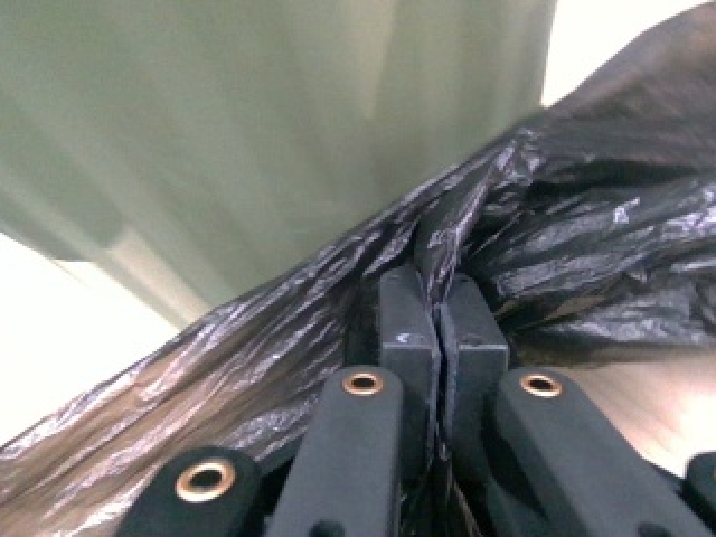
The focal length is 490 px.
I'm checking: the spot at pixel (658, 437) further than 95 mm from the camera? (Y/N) Y
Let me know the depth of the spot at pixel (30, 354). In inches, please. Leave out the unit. 8.6
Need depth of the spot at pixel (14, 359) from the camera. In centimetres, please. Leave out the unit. 21.9
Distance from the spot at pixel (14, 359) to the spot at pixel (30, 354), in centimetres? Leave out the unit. 0.8
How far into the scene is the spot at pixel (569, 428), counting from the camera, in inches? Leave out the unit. 2.4
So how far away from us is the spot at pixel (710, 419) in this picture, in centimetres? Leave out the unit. 14.3
